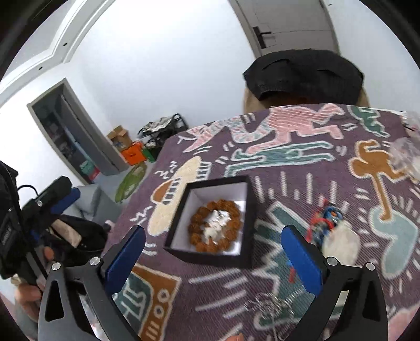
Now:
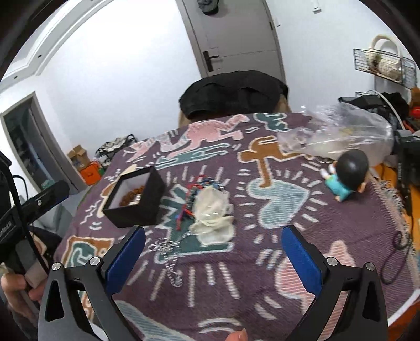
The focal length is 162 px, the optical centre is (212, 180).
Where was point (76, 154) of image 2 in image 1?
[117, 135]
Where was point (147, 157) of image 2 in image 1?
[213, 147]
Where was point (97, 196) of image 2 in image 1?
[146, 200]
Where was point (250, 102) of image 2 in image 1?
[331, 88]
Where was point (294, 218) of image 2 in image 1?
[408, 266]
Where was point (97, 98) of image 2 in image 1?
[137, 78]
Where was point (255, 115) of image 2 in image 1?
[348, 107]
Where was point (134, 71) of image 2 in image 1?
[177, 48]
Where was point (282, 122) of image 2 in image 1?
[377, 122]
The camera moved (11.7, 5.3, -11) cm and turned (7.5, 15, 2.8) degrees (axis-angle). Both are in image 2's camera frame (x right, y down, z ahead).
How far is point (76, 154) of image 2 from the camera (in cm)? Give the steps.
Same point in image 1: (117, 135)
Lens distortion: too large to triangulate
Estimated depth ≈ 183.2 cm
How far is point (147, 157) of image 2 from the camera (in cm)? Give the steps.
Same point in image 1: (213, 147)
Lens distortion: too large to triangulate
Estimated depth ≈ 52.1 cm
